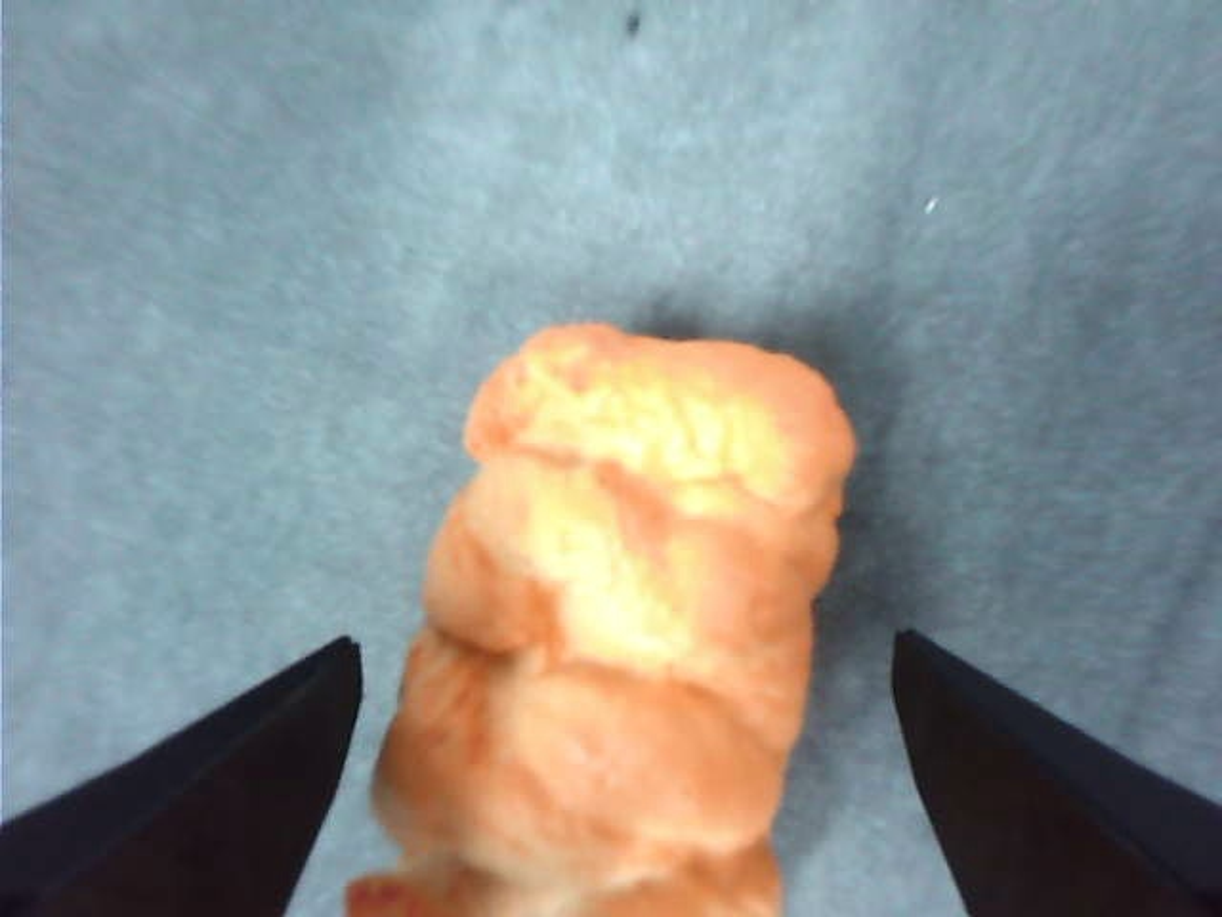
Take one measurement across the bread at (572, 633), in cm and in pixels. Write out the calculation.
Actual size ≈ 5.3 cm
Edge pixels: (427, 610), (808, 673)
Size in pixels = √((808 - 427)² + (673 - 610)²) = 386 px
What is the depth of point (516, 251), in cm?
15.9
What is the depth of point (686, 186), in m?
0.157
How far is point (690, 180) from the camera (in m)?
0.157
